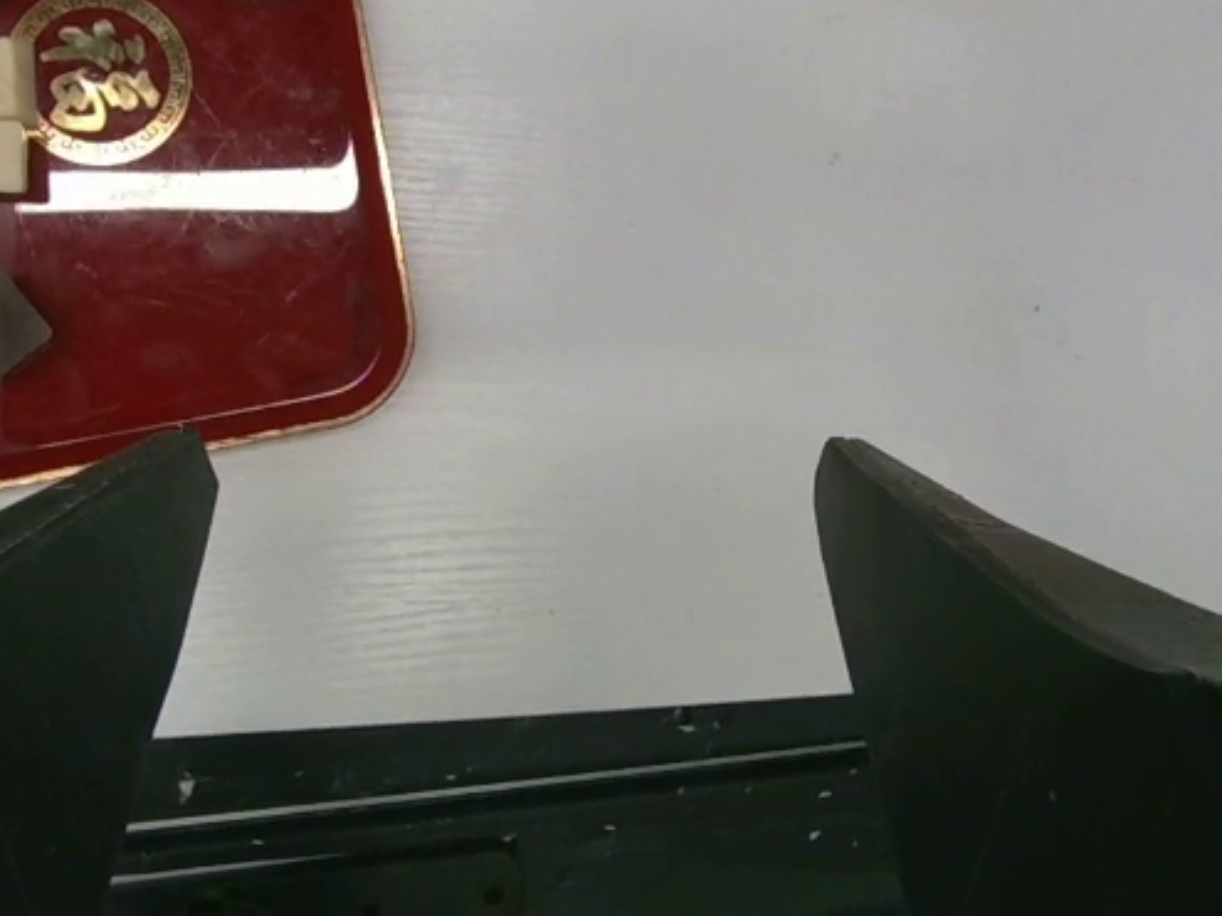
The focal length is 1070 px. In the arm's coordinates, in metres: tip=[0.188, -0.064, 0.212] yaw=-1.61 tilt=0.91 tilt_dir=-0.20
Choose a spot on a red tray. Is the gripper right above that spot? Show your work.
Red tray: at (206, 260)
Where the gripper would land: (414, 390)
Gap right in the picture ≈ -0.066 m
Gap up in the picture ≈ 0.041 m
Picture right, in the arm's axes = (cos(yaw), sin(yaw)) = (cos(-1.61), sin(-1.61)) = (-0.039, -0.999)
Picture up, in the arm's axes = (-sin(yaw), cos(yaw)) = (0.999, -0.039)
Move = gap right · picture right + gap up · picture up = -0.066 · (-0.039, -0.999) + 0.041 · (0.999, -0.039) = (0.044, 0.064) m
Goal = tip + move = (0.188, -0.064) + (0.044, 0.064) = (0.232, 0.000) m
Length of the move = √(0.044² + 0.064²) = 0.078 m
Lined up (within 0.02 m)? 0.078 ≥ 0.02, so no
